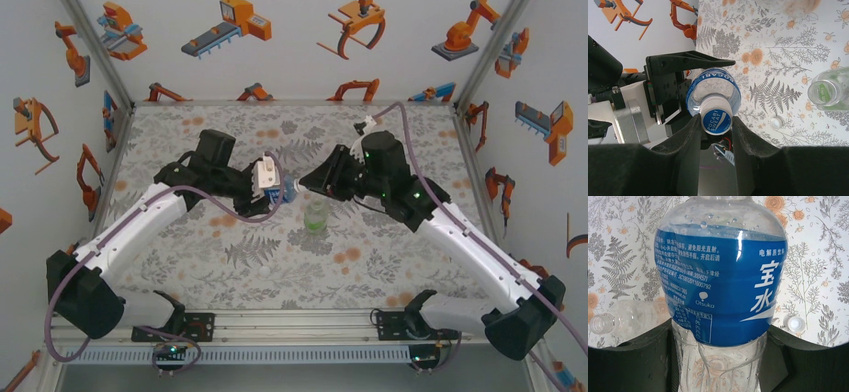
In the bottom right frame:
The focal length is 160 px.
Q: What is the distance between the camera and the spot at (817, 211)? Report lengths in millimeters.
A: 312
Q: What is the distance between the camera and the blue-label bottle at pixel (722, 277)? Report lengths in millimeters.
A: 55
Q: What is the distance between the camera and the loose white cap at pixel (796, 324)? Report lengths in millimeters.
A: 308
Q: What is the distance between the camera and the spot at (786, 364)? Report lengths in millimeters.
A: 64
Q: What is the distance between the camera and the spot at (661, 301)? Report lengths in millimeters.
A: 362
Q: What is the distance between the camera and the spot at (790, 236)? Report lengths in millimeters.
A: 319
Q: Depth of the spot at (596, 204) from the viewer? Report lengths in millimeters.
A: 409
